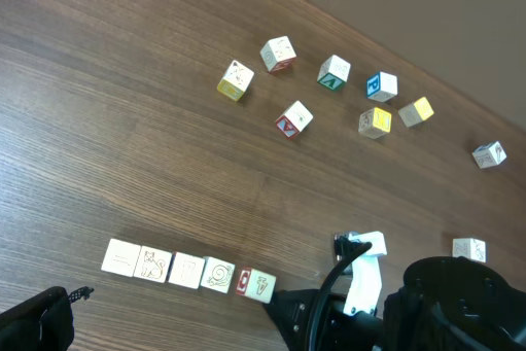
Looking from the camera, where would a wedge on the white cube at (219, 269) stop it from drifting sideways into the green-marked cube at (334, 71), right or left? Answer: right
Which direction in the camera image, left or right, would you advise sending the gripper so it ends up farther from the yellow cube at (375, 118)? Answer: left
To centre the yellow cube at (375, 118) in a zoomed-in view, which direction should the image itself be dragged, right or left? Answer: left
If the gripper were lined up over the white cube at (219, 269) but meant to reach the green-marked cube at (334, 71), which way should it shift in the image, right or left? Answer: right
